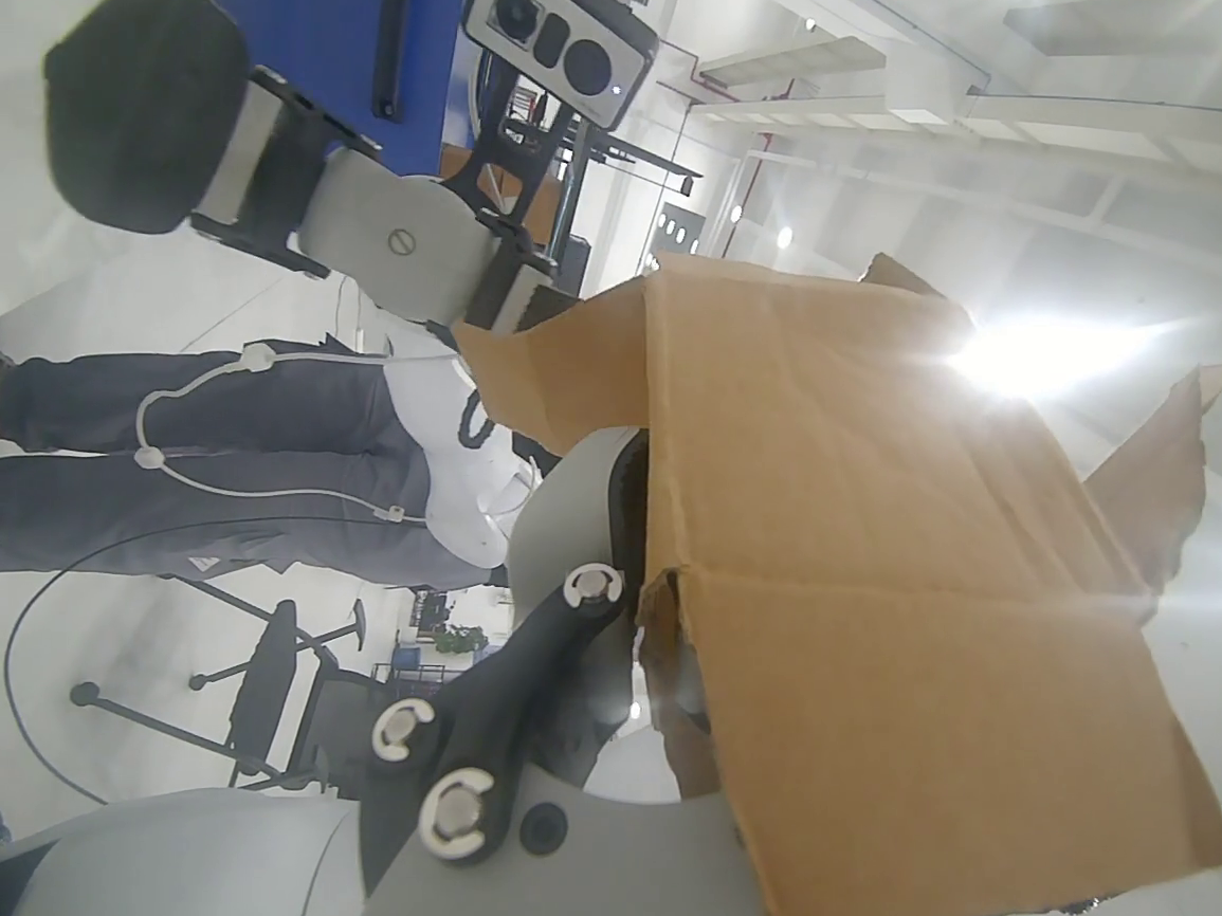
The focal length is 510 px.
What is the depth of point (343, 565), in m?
0.817
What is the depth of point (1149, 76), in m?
3.344
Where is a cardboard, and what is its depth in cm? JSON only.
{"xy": [910, 608], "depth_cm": 7.0}
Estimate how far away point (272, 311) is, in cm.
207.8
